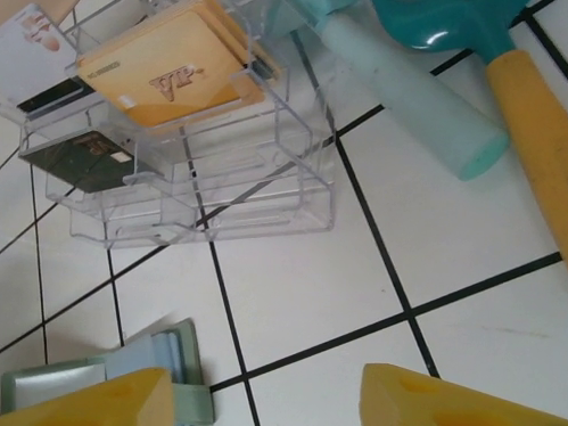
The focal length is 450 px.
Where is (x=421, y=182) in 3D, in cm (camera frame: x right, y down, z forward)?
(6.4, -1.4, 21.4)

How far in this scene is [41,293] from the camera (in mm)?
380

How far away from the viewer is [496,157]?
18.4 cm

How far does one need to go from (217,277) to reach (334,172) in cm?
9.5

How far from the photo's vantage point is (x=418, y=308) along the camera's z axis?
0.665ft

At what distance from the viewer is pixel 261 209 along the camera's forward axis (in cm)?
26.2

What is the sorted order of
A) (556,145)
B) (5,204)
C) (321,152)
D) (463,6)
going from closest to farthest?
(556,145) < (463,6) < (321,152) < (5,204)

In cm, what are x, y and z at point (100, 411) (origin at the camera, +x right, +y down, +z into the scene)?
(-2.9, 3.1, 6.8)

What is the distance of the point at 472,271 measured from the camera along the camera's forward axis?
19.4 cm

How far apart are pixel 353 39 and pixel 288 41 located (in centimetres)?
6.9

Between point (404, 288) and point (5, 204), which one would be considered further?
point (5, 204)

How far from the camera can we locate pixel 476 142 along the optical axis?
179mm

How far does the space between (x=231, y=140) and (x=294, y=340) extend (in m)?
0.128

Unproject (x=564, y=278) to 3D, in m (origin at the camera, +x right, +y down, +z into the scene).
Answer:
(0.106, 0.025, 0.175)

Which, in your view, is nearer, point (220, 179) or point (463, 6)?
point (463, 6)

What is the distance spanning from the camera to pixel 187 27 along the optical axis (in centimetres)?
18.4

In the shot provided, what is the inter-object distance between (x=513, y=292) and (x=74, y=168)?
0.843 feet

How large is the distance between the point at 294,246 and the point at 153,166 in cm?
10.0

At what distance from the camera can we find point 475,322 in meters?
0.189

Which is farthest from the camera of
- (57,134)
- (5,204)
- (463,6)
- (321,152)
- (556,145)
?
(5,204)

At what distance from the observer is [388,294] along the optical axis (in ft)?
0.694

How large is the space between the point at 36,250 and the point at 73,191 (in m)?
0.071

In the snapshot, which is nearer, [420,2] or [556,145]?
[556,145]
